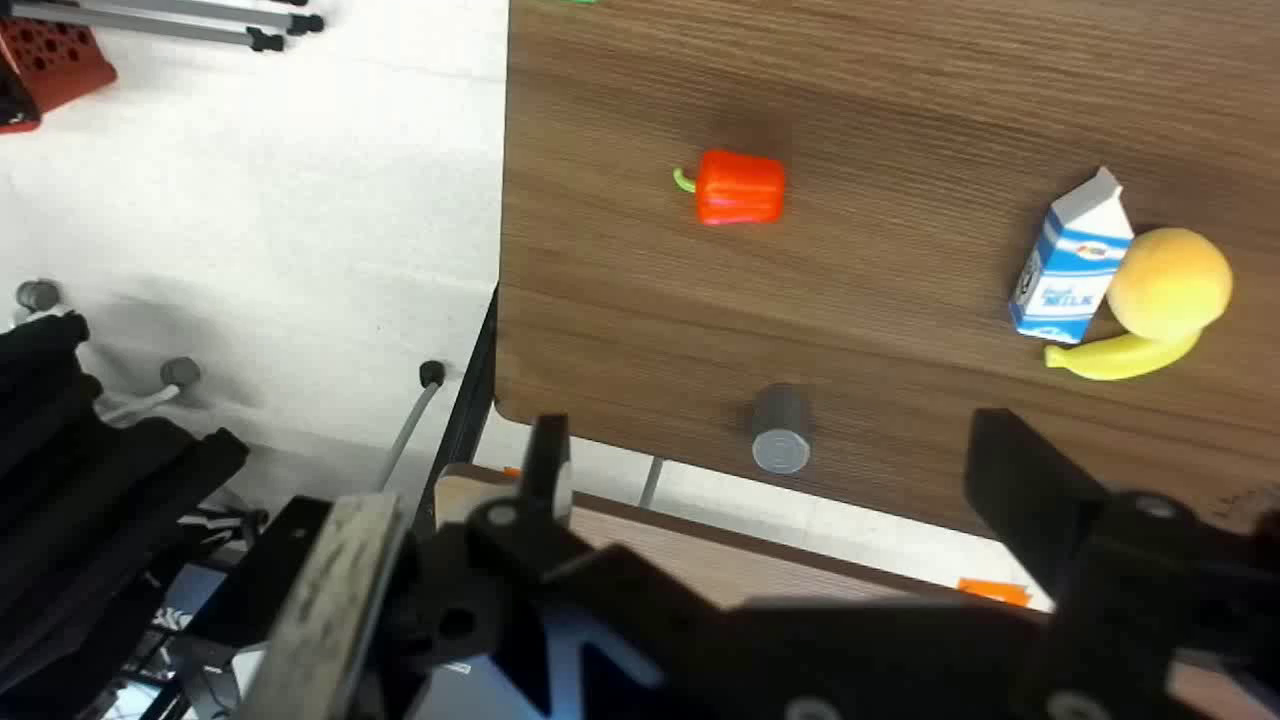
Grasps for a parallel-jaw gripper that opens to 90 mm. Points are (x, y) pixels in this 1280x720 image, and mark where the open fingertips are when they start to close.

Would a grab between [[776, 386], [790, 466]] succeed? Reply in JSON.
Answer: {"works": true}

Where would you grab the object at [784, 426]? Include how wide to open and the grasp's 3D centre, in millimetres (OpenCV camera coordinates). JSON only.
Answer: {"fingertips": [[740, 422], [824, 431]], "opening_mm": 69, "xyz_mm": [115, 53, 607]}

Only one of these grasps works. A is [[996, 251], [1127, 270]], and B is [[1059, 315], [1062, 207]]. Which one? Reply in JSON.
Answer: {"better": "A", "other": "too_narrow"}

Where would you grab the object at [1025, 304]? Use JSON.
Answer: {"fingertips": [[998, 278], [1139, 225]]}

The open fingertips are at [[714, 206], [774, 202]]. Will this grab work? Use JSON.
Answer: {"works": false, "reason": "too_narrow"}

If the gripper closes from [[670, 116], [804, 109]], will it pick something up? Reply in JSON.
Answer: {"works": false, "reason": "misses"}

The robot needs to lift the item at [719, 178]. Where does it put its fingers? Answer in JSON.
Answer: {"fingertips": [[740, 226], [744, 133]]}

